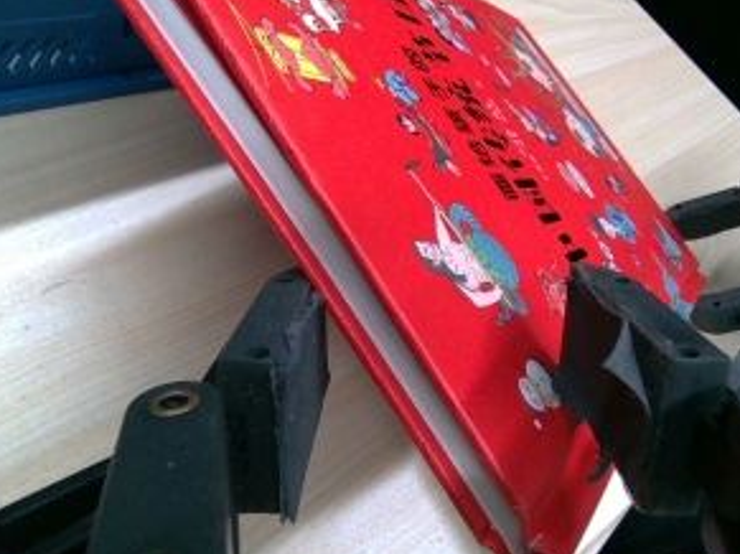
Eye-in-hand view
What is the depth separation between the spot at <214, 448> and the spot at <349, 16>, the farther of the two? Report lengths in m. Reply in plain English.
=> By about 0.103 m.
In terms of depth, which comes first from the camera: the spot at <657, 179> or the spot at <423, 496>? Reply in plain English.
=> The spot at <423, 496> is closer to the camera.
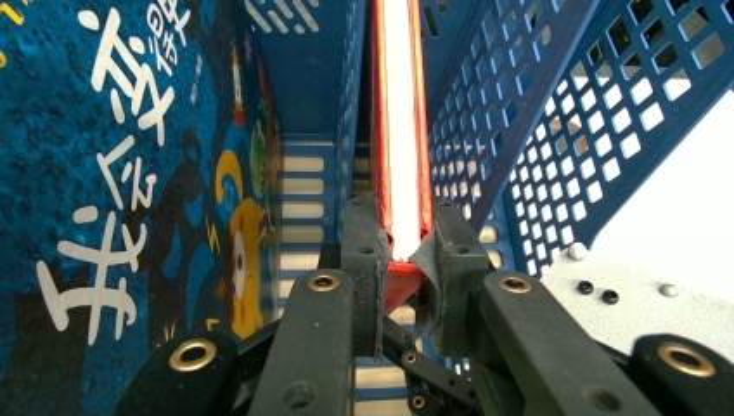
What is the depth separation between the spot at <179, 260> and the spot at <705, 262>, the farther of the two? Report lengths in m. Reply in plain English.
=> By about 0.246 m.
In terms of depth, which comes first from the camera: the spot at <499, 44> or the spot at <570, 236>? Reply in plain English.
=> The spot at <499, 44> is closer to the camera.
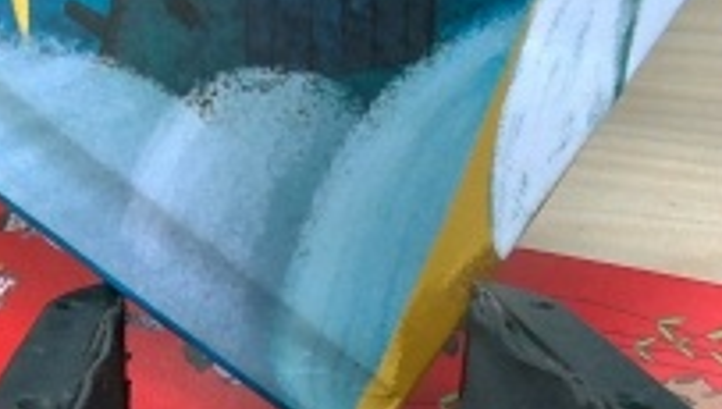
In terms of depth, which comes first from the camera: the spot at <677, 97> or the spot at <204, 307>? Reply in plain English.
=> The spot at <204, 307> is closer to the camera.
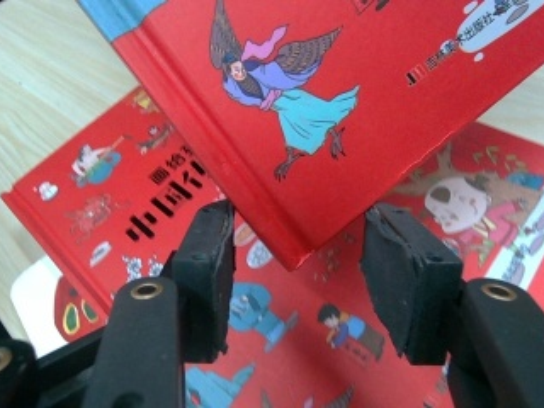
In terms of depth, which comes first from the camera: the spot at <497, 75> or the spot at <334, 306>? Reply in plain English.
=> The spot at <497, 75> is closer to the camera.
